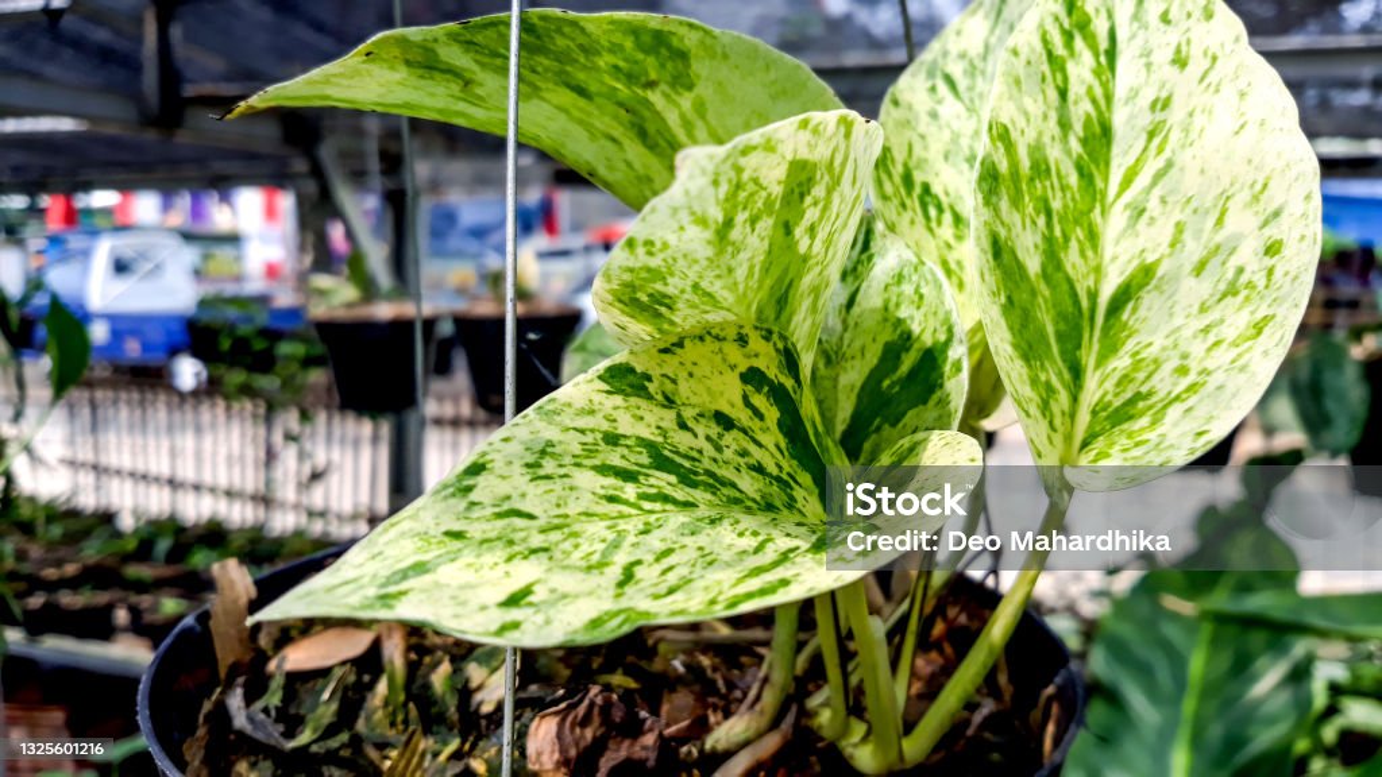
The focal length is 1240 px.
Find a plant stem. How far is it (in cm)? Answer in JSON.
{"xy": [985, 645], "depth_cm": 22.4}
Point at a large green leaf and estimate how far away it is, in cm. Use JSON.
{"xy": [618, 507], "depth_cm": 18.5}
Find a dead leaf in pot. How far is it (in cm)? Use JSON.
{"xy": [231, 613], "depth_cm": 25.8}
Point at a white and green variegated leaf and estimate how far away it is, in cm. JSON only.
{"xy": [572, 89], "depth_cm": 21.9}
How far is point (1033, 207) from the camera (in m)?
0.20
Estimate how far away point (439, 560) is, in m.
0.17
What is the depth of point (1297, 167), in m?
0.19
